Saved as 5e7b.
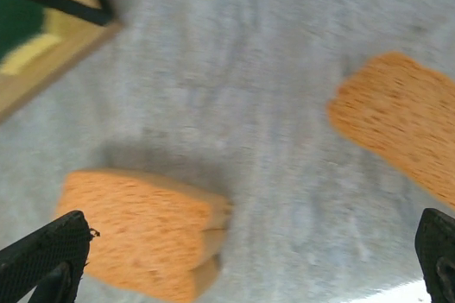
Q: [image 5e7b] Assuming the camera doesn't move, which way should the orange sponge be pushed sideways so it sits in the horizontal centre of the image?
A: right
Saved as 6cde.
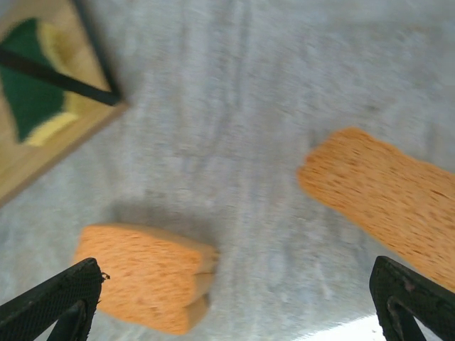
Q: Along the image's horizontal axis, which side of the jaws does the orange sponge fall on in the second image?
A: left
